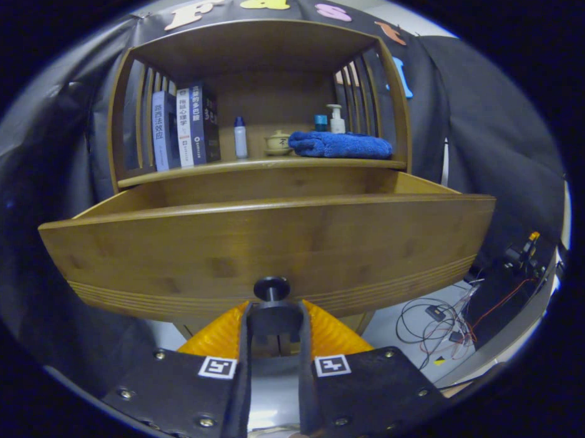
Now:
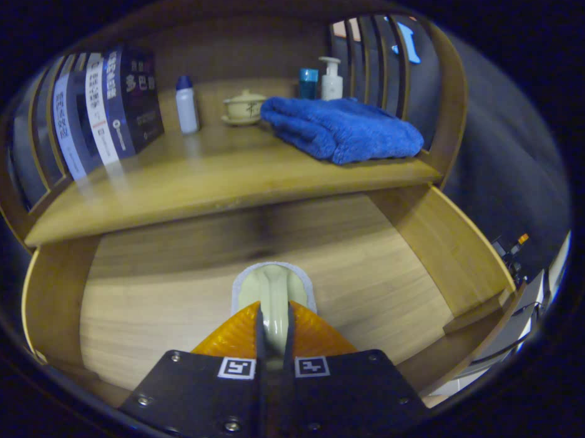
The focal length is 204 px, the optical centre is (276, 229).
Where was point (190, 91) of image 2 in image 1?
[243, 128]
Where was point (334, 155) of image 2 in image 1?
[324, 151]
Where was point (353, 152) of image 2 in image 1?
[335, 149]
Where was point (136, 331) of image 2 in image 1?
hidden
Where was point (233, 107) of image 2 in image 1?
[271, 141]
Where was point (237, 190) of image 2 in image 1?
[272, 162]
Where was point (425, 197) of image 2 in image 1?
[396, 176]
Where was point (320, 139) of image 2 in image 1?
[316, 144]
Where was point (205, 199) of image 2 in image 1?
[256, 163]
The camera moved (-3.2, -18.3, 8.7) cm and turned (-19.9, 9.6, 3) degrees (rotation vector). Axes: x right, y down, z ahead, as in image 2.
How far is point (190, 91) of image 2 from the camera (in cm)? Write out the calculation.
Same point in image 1: (243, 128)
Lens distortion: too large to triangulate
Estimated depth ≈ 24.9 cm
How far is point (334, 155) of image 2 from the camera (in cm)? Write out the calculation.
Same point in image 1: (324, 151)
Lens distortion: too large to triangulate
Estimated depth ≈ 17.7 cm
